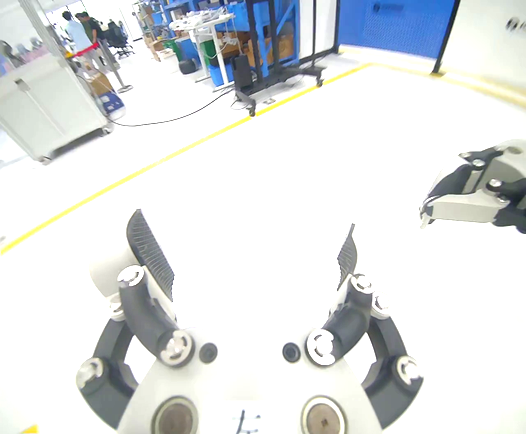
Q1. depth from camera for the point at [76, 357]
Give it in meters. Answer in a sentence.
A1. Its depth is about 0.27 m.

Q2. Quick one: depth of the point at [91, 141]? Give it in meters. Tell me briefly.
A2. 2.30 m.

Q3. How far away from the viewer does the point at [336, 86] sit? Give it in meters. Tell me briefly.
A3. Close to 2.15 m.

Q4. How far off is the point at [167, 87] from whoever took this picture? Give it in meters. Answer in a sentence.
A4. The depth is 3.14 m.

